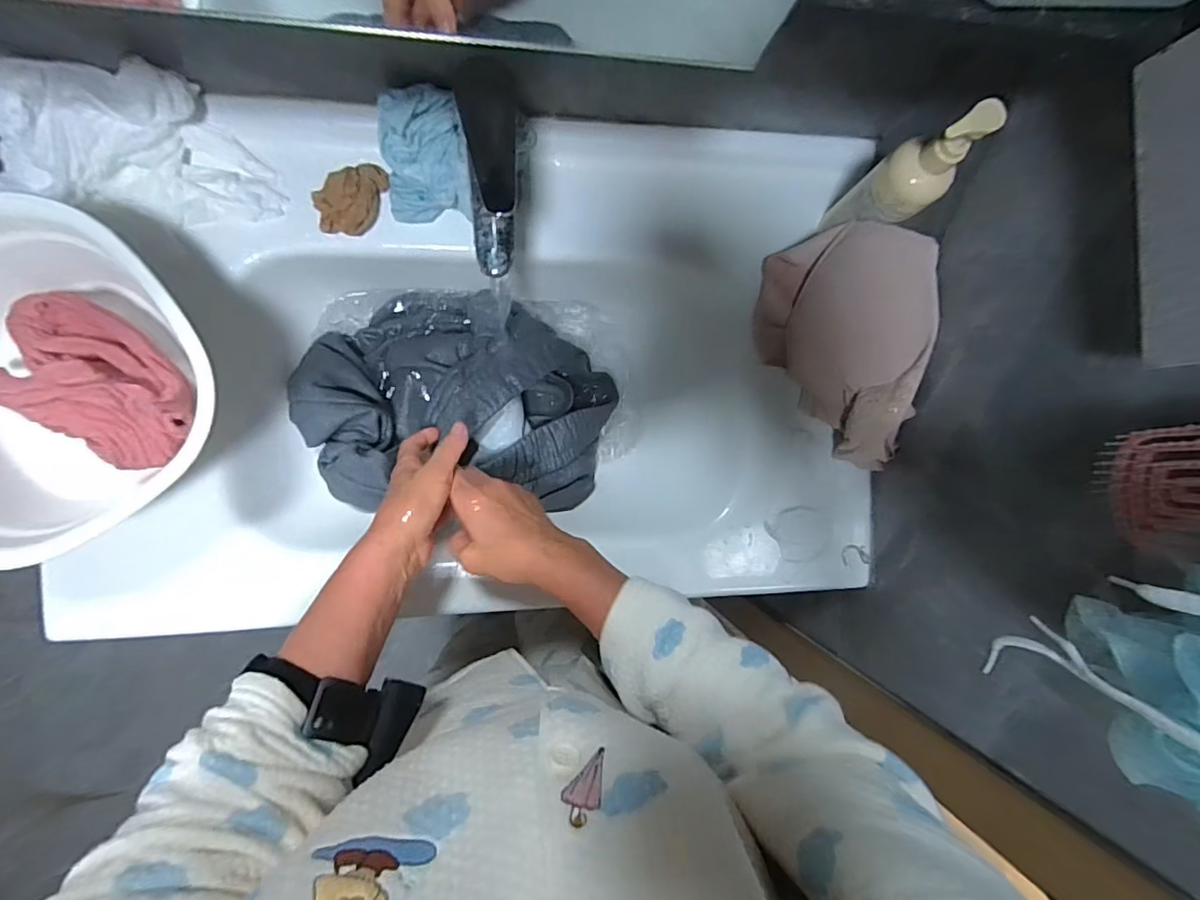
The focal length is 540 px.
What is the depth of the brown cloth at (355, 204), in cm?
48.7
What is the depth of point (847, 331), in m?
0.473
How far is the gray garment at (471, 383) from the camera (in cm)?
56.6
